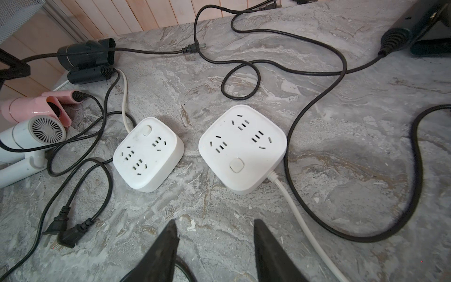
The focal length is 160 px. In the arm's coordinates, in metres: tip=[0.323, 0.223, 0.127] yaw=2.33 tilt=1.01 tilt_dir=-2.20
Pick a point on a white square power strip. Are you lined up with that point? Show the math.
White square power strip: pixel (243, 142)
Spot straight below the gripper: (244, 232)
Gap right in the image ≈ 0.012 m
Gap up in the image ≈ 0.098 m
Image right, in the arm's axes = (cos(yaw), sin(yaw)) = (cos(2.33), sin(2.33)) = (-0.688, 0.725)
Image up, in the arm's axes = (-sin(yaw), cos(yaw)) = (-0.725, -0.688)
Move = gap right · image right + gap up · image up = 0.012 · (-0.688, 0.725) + 0.098 · (-0.725, -0.688) = (-0.079, -0.059) m
New position = tip + move = (0.323, 0.223) + (-0.079, -0.059) = (0.244, 0.164) m
Distance to move = √((-0.079)² + (-0.059)²) = 0.099 m
Lined up (within 0.02 m)? 0.099 ≥ 0.02, so no
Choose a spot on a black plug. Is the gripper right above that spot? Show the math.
Black plug: pixel (68, 238)
Spot straight below the gripper: (244, 232)
Gap right in the image ≈ -0.254 m
Gap up in the image ≈ -0.007 m
Image right, in the arm's axes = (cos(yaw), sin(yaw)) = (cos(2.33), sin(2.33)) = (-0.688, 0.725)
Image up, in the arm's axes = (-sin(yaw), cos(yaw)) = (-0.725, -0.688)
Move = gap right · image right + gap up · image up = -0.254 · (-0.688, 0.725) + (-0.007) · (-0.725, -0.688) = (0.180, -0.179) m
New position = tip + move = (0.323, 0.223) + (0.180, -0.179) = (0.503, 0.044) m
Distance to move = √(0.180² + (-0.179)²) = 0.254 m
Lined up (within 0.02 m)? 0.254 ≥ 0.02, so no
